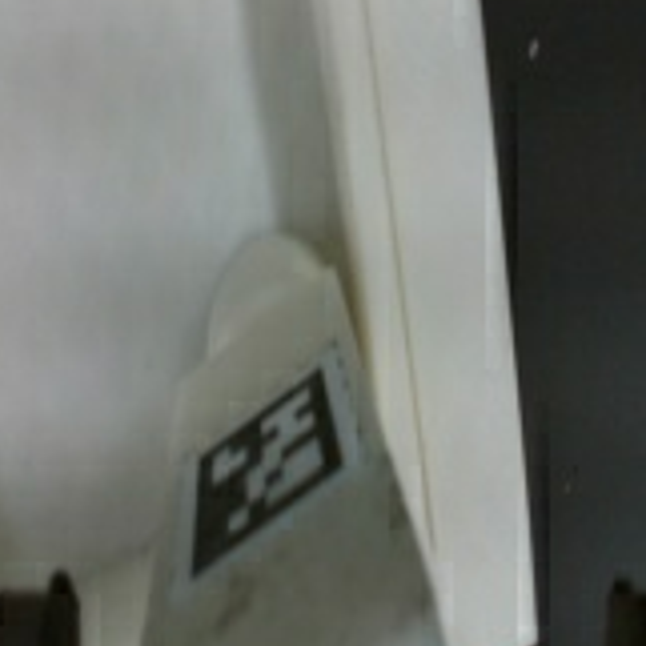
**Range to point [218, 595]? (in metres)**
0.072

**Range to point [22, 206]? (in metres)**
0.136

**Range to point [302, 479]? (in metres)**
0.079

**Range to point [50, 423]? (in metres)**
0.144

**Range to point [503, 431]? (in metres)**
0.131

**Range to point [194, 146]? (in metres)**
0.139

